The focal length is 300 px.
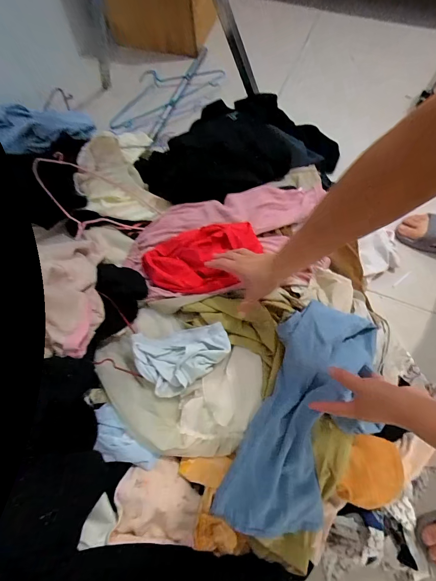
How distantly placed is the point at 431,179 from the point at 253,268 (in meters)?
0.256

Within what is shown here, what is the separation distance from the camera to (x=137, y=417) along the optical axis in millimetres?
544

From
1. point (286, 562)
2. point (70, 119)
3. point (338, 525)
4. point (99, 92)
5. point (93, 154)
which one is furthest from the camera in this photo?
point (99, 92)

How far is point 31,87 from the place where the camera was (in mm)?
1069

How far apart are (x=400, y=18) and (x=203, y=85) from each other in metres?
0.882

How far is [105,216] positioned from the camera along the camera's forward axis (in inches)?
31.38

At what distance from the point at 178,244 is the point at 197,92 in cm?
76.8

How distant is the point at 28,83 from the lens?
1.061 meters

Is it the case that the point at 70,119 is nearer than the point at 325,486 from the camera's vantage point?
No

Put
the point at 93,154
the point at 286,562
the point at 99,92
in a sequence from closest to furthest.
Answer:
the point at 286,562 → the point at 93,154 → the point at 99,92

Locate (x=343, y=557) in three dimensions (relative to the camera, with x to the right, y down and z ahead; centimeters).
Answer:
(23.7, 50.6, 56.0)

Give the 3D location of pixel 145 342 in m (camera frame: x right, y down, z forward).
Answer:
(-0.139, 0.099, 0.563)

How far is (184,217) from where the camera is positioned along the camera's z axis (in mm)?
714

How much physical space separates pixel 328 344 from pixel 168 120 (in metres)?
0.930

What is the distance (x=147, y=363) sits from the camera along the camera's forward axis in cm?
55.2

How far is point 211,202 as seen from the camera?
70.9 centimetres

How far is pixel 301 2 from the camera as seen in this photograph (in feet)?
4.484

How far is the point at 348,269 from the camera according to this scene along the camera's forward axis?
72.1 centimetres

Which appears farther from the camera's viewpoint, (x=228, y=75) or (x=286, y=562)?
(x=228, y=75)

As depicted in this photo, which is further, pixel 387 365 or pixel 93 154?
pixel 93 154

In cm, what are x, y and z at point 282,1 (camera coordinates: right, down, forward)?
(28.6, -127.7, 130.8)

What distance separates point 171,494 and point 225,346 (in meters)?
0.272

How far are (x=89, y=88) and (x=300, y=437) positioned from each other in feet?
4.167
